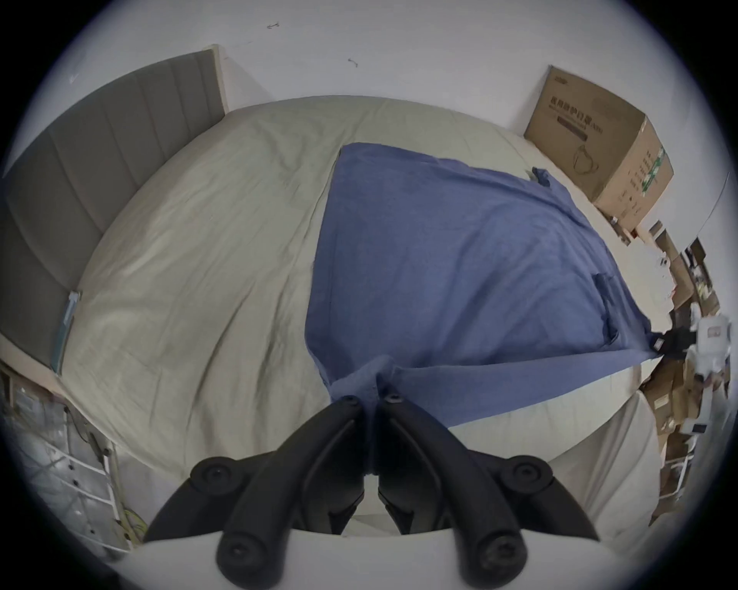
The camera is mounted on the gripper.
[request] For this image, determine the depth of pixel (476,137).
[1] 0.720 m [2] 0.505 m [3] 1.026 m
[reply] 2
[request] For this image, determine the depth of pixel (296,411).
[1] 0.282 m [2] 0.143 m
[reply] 2
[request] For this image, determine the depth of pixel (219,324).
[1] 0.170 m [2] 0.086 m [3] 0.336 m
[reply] 1
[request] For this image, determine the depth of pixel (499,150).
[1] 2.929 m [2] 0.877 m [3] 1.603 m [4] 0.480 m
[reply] 4
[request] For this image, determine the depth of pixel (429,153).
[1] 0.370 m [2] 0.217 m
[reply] 1
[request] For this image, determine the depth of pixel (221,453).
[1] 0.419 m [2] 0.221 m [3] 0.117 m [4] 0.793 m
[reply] 3
